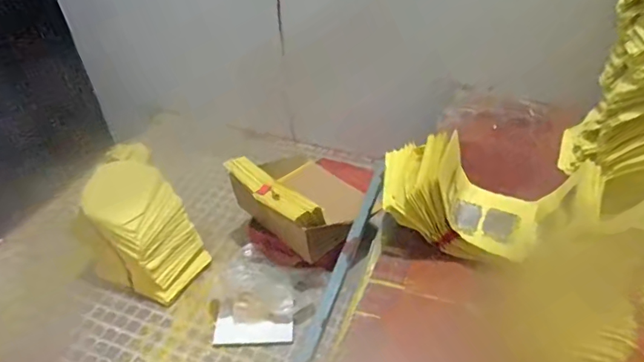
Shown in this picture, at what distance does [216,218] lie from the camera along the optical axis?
1.112m

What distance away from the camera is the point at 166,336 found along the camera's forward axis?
870 mm

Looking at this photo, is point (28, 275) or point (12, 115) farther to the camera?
point (12, 115)

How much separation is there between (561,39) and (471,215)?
553 mm

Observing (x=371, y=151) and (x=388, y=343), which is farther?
(x=371, y=151)

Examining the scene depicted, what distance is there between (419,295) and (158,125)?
42.81 inches

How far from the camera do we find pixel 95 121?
1651 mm

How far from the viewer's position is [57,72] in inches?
60.85

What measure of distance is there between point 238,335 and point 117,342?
0.223 meters

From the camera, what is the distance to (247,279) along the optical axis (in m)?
0.843

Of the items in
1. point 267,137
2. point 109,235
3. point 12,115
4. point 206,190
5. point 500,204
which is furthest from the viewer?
point 12,115

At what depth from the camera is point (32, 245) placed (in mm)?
1059

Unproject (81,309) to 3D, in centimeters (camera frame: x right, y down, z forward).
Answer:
(-47.2, 25.1, 91.7)

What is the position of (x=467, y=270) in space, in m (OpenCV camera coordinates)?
(0.199, 0.123, 0.638)

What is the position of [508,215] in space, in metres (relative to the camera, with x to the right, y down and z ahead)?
(0.279, 0.051, 0.699)

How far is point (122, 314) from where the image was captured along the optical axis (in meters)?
0.901

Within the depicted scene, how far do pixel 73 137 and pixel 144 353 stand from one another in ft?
3.452

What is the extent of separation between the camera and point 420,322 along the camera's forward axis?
599mm

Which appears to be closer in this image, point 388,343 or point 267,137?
point 388,343

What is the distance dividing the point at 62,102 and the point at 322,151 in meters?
0.936

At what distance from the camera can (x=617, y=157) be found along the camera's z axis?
0.646 meters

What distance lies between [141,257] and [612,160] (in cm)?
78.7

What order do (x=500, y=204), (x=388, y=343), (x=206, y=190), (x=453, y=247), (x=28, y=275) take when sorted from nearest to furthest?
(x=388, y=343) < (x=453, y=247) < (x=500, y=204) < (x=28, y=275) < (x=206, y=190)
